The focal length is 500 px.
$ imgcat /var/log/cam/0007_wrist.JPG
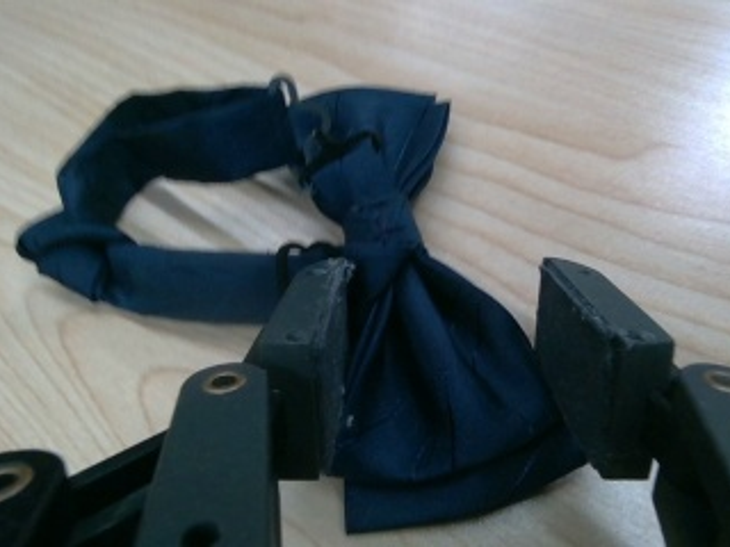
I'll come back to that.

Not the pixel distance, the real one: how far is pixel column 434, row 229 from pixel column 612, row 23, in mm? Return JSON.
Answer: {"estimate_mm": 106}
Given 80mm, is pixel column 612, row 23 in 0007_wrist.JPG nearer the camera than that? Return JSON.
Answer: {"estimate": false}
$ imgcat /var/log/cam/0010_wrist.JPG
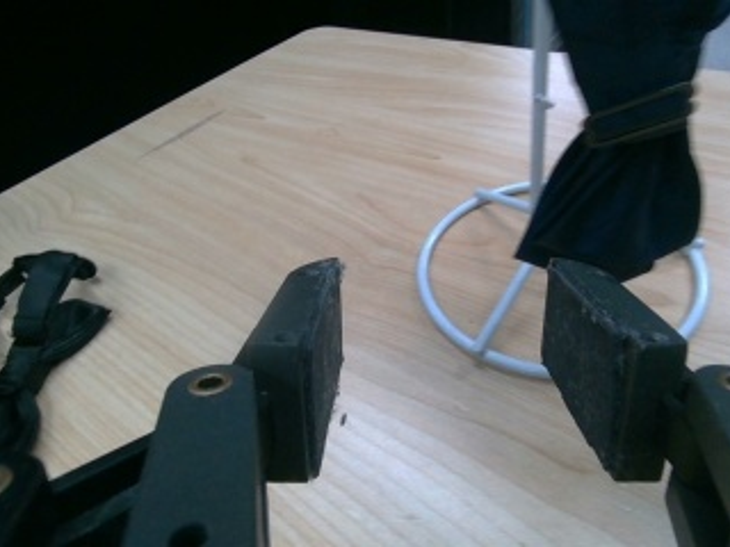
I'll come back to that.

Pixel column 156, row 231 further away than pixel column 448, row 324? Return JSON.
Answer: {"estimate": true}
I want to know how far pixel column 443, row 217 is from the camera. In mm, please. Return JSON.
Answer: {"estimate_mm": 278}
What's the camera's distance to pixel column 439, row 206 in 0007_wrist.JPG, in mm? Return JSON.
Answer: {"estimate_mm": 132}
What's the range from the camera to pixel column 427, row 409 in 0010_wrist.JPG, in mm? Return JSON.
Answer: {"estimate_mm": 200}
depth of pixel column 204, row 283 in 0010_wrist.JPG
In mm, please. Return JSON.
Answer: {"estimate_mm": 286}
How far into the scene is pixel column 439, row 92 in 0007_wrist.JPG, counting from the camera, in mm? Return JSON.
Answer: {"estimate_mm": 157}
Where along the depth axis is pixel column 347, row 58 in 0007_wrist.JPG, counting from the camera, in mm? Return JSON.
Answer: {"estimate_mm": 171}
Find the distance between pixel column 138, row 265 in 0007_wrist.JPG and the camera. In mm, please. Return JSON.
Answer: {"estimate_mm": 107}
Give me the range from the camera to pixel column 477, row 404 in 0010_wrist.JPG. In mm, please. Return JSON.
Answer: {"estimate_mm": 196}
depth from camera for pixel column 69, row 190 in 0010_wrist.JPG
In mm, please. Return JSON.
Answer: {"estimate_mm": 403}
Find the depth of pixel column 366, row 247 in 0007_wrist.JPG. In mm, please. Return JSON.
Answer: {"estimate_mm": 103}
